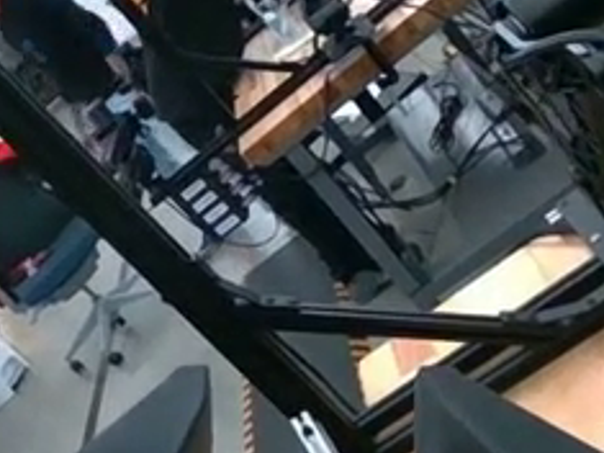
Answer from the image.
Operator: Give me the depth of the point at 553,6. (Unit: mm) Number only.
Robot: 474
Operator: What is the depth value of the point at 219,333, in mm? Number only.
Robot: 752
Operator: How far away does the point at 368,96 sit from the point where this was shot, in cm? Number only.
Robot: 350.6
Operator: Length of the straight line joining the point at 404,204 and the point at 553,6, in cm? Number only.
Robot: 203.4
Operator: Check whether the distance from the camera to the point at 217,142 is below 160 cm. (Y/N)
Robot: N.
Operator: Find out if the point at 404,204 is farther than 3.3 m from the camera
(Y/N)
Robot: N.
